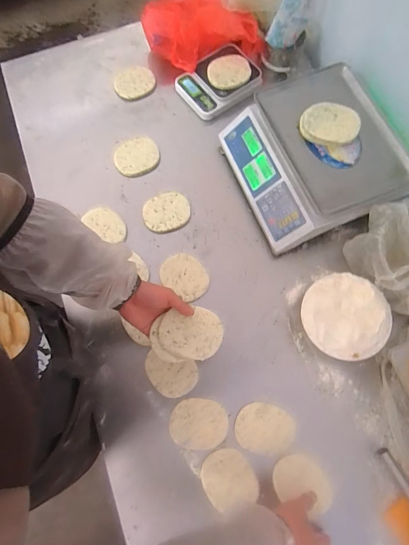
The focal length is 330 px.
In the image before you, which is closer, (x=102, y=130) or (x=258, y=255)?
(x=258, y=255)

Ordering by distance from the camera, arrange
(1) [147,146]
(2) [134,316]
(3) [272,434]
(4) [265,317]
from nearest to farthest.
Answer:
1. (2) [134,316]
2. (3) [272,434]
3. (4) [265,317]
4. (1) [147,146]

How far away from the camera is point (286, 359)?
27.57 inches

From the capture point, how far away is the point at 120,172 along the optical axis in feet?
2.755

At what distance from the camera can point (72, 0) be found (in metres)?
2.218

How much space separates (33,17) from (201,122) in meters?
2.095

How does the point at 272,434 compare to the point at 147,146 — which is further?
the point at 147,146

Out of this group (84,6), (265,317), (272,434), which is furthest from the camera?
(84,6)

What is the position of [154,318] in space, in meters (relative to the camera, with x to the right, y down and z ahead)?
(-0.092, 0.084, 0.596)

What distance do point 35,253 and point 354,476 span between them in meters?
0.697

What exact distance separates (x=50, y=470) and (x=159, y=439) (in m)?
0.301

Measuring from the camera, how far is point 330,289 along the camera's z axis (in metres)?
0.674

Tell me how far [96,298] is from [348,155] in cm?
58.7

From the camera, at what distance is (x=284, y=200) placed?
2.441 ft

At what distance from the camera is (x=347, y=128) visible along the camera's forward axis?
728 mm

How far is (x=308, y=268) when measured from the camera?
76.2cm

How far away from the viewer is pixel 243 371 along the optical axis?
0.710 m

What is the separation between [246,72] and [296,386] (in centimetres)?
78.2

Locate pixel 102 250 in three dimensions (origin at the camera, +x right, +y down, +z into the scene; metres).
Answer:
(-0.156, -0.031, 0.505)

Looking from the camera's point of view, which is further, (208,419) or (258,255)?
(258,255)

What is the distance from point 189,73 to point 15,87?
0.490 metres

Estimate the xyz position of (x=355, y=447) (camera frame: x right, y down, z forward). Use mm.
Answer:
(297, 345, 650)

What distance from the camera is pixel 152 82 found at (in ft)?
3.066
